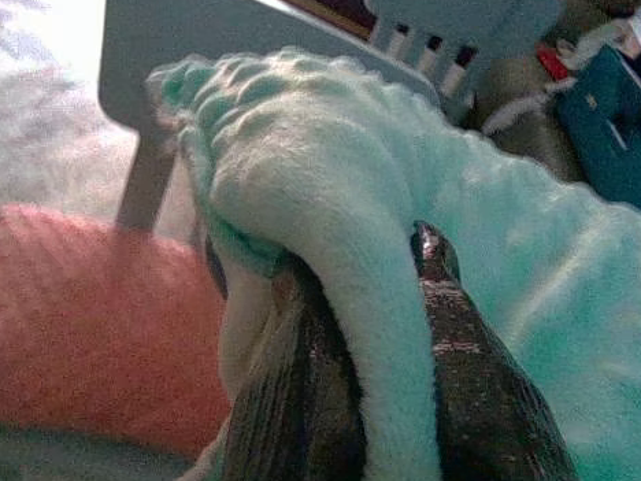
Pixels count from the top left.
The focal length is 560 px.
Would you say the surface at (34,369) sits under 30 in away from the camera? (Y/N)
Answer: Y
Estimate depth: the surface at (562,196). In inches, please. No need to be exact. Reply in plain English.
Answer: It's 6 in away.
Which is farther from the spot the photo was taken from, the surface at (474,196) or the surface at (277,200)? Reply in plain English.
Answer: I think the surface at (474,196).
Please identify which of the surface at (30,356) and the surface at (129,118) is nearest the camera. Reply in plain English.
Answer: It looks like the surface at (30,356) is nearer.
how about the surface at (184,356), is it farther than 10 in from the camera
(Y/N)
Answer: Y
